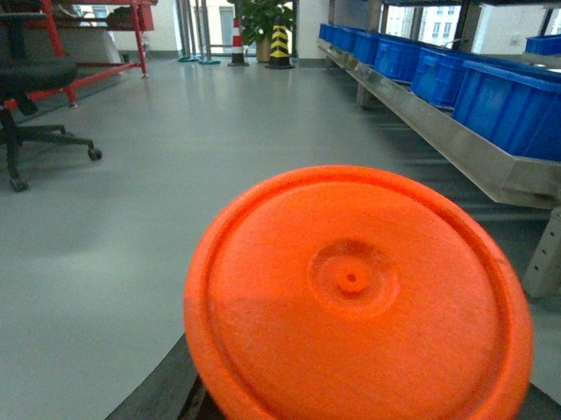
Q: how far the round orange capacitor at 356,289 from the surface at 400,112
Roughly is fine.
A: ~145cm
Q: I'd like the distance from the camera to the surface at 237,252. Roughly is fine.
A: ~7cm
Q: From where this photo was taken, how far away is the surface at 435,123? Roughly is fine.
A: ~109cm
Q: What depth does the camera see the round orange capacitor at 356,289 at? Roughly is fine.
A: ~7cm
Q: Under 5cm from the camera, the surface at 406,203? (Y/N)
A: N
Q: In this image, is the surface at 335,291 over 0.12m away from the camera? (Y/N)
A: N
